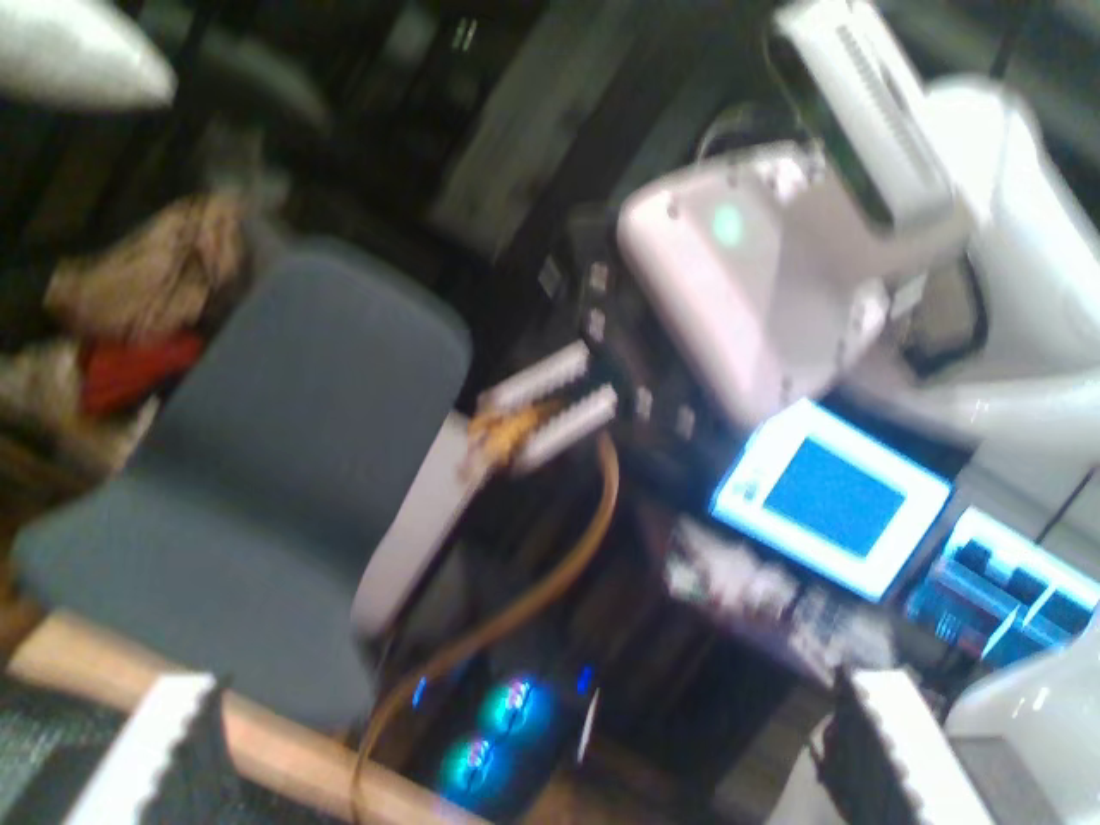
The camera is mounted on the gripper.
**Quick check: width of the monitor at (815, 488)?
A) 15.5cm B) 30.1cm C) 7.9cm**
B)

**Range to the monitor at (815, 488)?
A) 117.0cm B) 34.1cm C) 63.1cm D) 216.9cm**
D)

